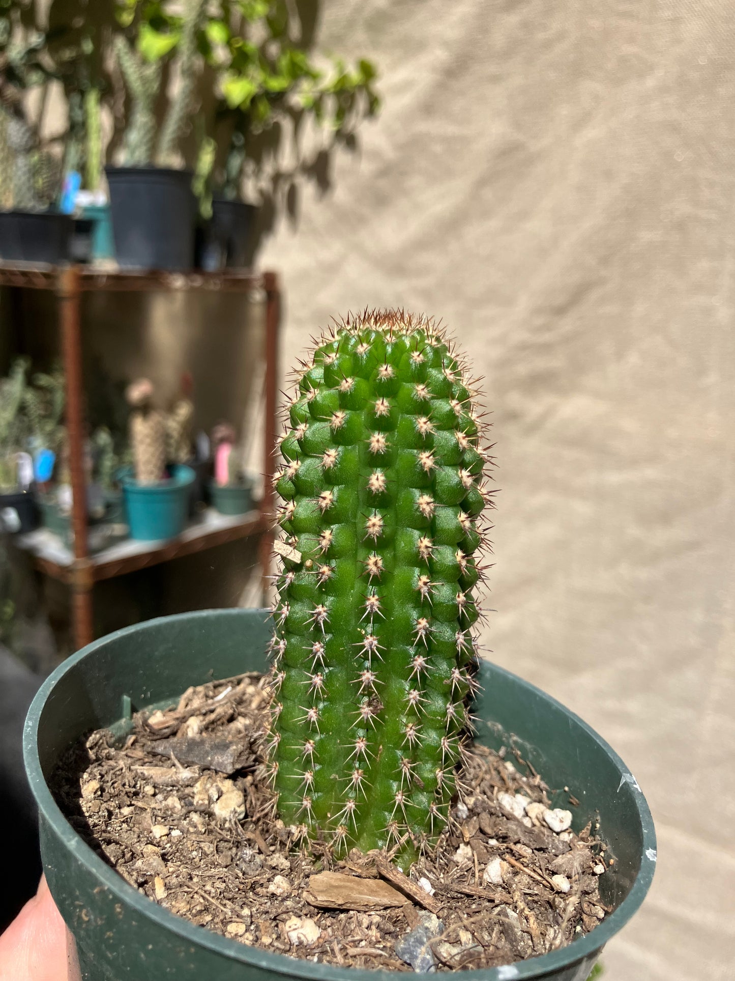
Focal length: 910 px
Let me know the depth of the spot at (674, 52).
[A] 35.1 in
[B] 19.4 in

[A]

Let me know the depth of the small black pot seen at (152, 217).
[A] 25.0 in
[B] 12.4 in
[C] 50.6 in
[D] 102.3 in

[C]

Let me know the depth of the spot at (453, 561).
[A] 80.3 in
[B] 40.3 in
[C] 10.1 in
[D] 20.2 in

[D]

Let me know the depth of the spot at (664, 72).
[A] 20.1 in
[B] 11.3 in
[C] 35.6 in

[C]

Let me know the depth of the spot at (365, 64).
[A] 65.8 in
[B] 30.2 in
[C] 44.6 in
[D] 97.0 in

[C]

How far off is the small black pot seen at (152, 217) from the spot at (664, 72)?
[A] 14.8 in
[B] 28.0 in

[B]

